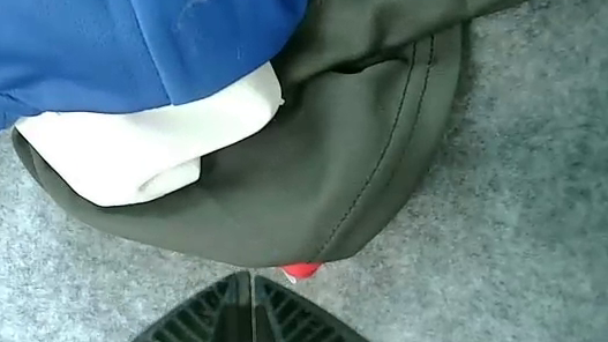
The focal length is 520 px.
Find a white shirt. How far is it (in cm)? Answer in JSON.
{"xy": [156, 146], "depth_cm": 18.0}
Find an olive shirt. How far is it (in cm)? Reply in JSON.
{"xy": [351, 141], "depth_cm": 17.9}
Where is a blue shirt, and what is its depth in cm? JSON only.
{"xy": [87, 1], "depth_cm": 13.8}
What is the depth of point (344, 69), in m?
0.19
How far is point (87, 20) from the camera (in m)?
0.14
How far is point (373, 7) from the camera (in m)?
0.18
